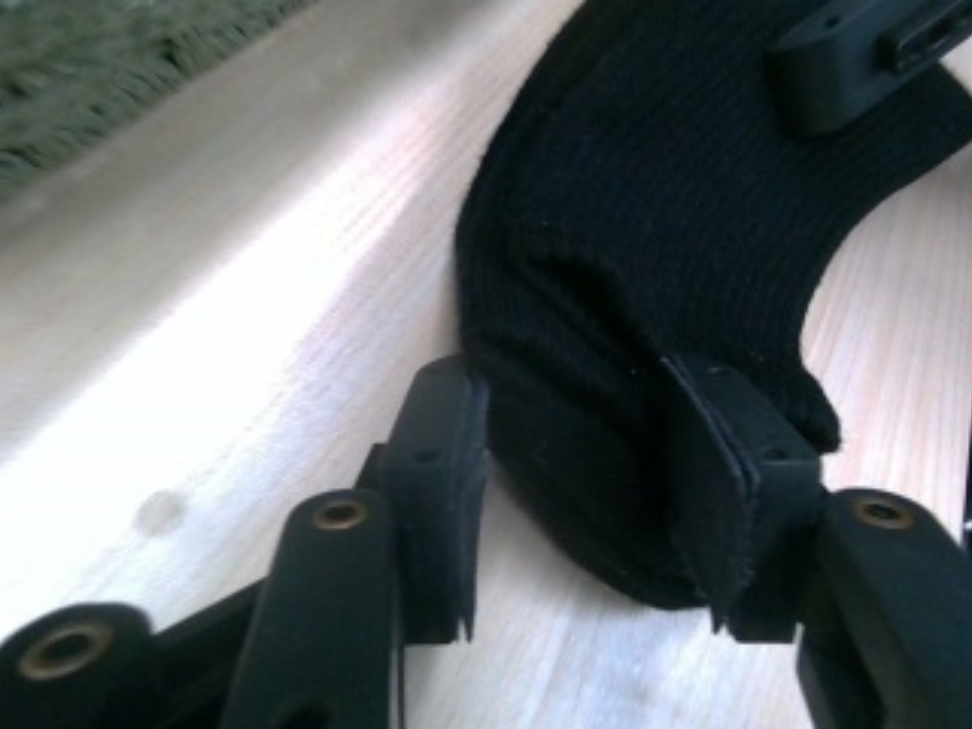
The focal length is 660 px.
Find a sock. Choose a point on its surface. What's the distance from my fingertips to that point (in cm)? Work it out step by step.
Where the fingertips would meet: at (567, 408), depth ≈ 11.4 cm
Sock: at (654, 223), depth ≈ 13.6 cm
Ahead = object depth − fingertip depth = 13.6 − 11.4 = 2.2 cm
Right of the fingertips ≈ 2.0 cm
Down from the fingertips ≈ -3.7 cm
Distance = √(ahead² + right² + down²) = √(2.2² + 2.0² + (-3.7)²) = 4.7 cm
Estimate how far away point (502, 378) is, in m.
0.099
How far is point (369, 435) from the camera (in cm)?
11.0
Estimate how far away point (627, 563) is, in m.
0.100
